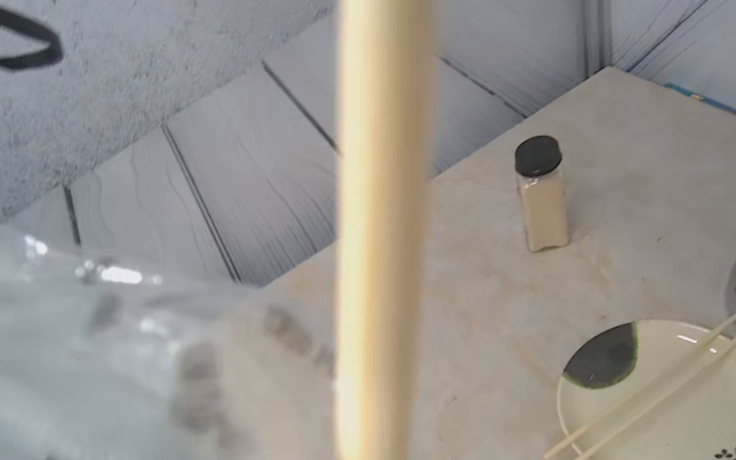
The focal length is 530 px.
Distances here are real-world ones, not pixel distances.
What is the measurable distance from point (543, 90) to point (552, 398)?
1.561 feet

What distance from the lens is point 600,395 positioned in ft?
1.41

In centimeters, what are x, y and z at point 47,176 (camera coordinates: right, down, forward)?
(-34.4, -4.9, 58.0)

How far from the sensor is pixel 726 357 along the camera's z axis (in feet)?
1.36

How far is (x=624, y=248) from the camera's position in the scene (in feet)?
1.77

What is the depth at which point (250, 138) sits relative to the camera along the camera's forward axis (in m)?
0.65

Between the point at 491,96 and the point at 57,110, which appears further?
the point at 491,96

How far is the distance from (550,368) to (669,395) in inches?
3.73

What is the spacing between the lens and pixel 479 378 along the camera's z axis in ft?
1.59

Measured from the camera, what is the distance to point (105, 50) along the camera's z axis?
1.831 ft

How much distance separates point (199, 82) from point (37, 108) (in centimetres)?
16.1

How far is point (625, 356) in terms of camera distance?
44.2 cm

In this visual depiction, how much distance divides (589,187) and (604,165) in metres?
0.03

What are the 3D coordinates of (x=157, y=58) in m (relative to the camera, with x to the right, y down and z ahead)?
(-0.218, -0.158, 0.580)

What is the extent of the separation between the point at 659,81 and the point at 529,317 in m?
0.40

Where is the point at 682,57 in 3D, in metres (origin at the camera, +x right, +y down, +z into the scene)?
(0.378, -0.186, 0.688)

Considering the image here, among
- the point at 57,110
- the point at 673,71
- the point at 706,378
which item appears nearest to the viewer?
the point at 706,378

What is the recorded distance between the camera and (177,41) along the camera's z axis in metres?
0.58

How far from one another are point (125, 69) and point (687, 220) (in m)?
0.58

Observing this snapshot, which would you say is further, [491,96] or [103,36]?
[491,96]

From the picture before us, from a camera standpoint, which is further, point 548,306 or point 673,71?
point 673,71

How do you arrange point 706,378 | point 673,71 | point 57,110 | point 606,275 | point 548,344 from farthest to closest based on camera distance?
point 673,71 → point 57,110 → point 606,275 → point 548,344 → point 706,378

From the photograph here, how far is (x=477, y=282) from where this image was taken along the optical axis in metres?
0.57
